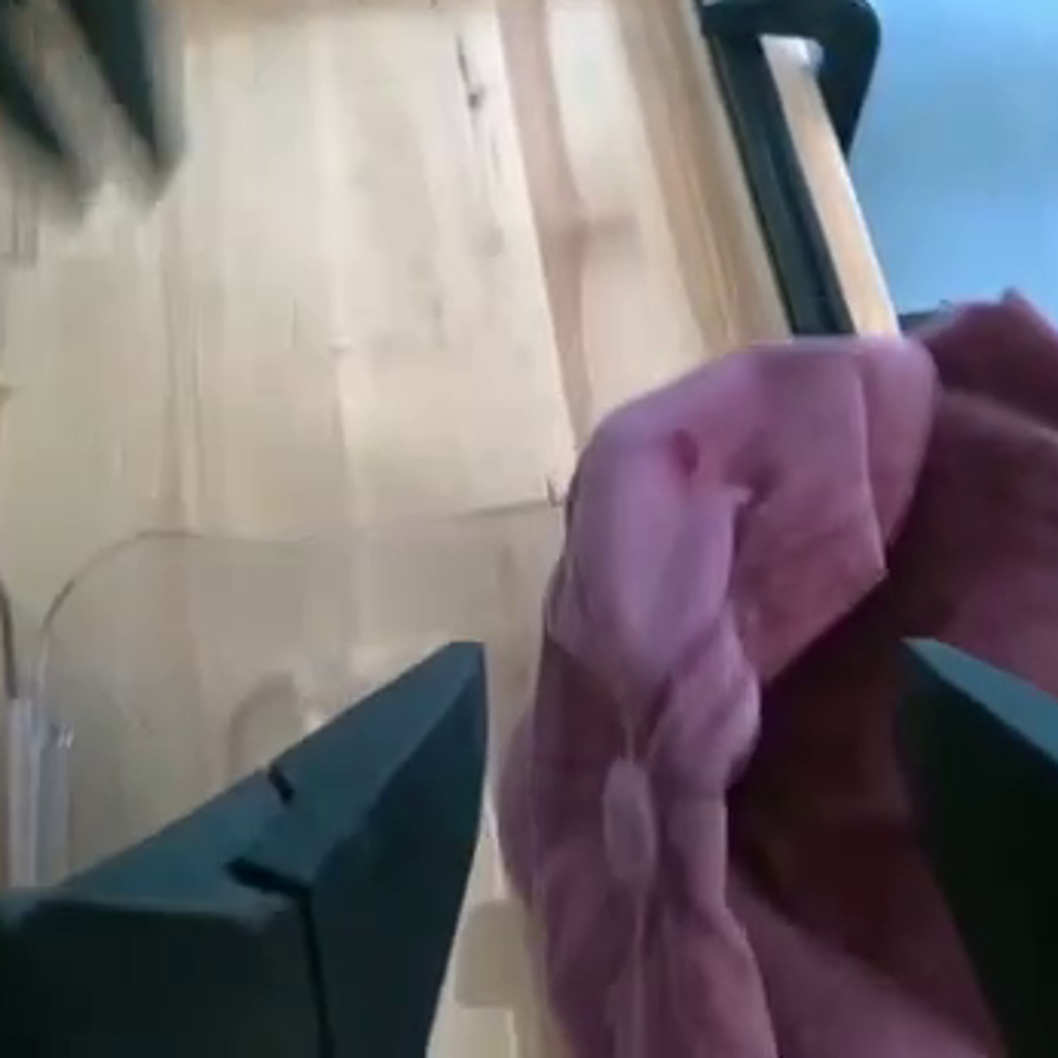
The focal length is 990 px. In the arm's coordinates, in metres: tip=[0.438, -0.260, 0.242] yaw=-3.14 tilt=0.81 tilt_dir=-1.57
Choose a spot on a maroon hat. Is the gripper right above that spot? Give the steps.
Maroon hat: pixel (857, 493)
Spot straight below the gripper: (673, 793)
Offset right in the image ~ 0.039 m
Offset up in the image ~ 0.062 m
Image right, in the arm's axes = (cos(yaw), sin(yaw)) = (cos(-3.14), sin(-3.14)) = (-1.000, -0.002)
Image up, in the arm's axes = (-sin(yaw), cos(yaw)) = (0.002, -1.000)
Move = offset right * image right + offset up * image up = 0.039 * (-1.000, -0.002) + 0.062 * (0.002, -1.000) = (-0.039, -0.062) m
Goal = tip + move = (0.438, -0.260) + (-0.039, -0.062) = (0.399, -0.322) m
Distance to move = sqrt((-0.039)**2 + (-0.062)**2) = 0.073 m
Lined up (within 0.02 m)? 0.073 >= 0.02, so no
